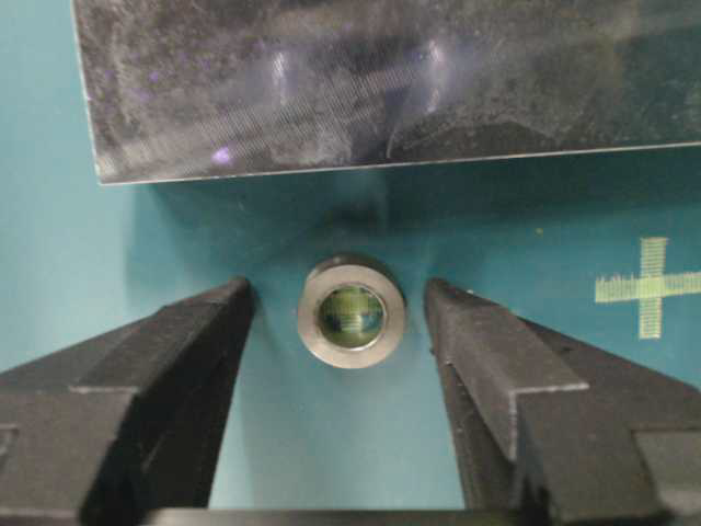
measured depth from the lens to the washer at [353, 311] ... 6.8 inches
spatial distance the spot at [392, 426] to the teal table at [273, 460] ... 1.3 inches
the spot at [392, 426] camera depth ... 7.1 inches
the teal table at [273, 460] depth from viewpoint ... 7.2 inches
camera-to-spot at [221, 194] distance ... 6.5 inches
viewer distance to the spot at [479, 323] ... 4.7 inches
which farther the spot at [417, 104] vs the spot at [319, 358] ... the spot at [319, 358]
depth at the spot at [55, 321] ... 6.8 inches
